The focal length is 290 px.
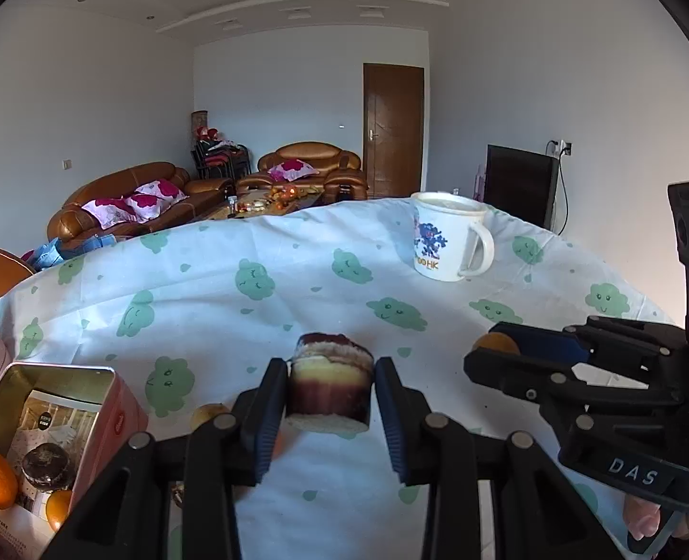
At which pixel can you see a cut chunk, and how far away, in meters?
(330, 395), 0.100 meters

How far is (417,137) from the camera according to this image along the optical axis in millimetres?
3835

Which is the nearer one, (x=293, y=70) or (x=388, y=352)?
(x=388, y=352)

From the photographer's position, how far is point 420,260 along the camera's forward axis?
363 millimetres

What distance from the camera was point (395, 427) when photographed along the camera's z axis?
0.078 m

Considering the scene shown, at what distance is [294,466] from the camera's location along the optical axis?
5.67 inches

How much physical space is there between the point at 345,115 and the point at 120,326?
4198mm

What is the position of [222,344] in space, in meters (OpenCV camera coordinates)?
(-0.107, 0.056, 0.237)

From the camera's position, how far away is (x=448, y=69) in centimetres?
276.9

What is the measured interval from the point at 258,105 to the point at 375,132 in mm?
1755

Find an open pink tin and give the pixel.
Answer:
(60, 380)

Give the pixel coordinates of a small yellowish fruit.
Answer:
[208,414]

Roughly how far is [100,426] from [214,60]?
16.245 feet

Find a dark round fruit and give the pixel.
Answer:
(48, 462)

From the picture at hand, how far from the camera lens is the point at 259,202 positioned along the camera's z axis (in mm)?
1953

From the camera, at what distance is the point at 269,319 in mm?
269

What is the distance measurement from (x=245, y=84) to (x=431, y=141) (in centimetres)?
283.0

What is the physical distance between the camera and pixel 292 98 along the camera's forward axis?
354.9cm

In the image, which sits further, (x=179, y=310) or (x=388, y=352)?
(x=179, y=310)

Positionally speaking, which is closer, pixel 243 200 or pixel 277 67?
pixel 243 200

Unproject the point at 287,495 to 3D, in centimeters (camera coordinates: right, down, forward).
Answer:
(-3.0, 11.8, 12.6)
